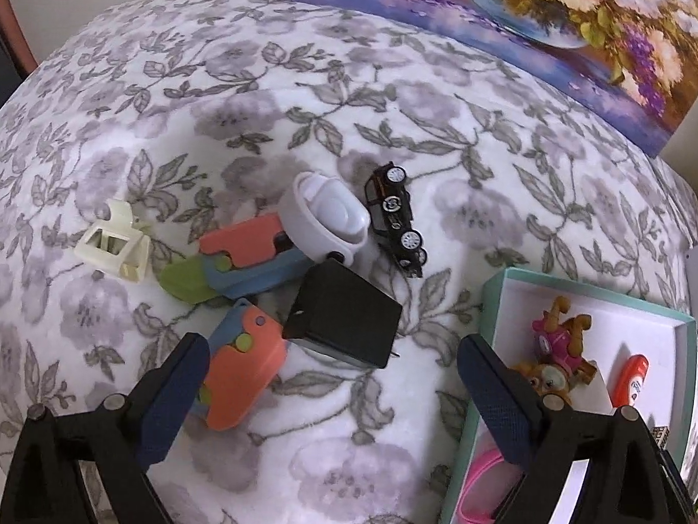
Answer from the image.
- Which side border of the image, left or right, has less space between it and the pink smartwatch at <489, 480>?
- Right.
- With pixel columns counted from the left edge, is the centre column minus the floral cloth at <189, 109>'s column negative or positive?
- Positive.
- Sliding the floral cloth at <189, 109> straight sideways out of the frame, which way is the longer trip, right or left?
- Right.
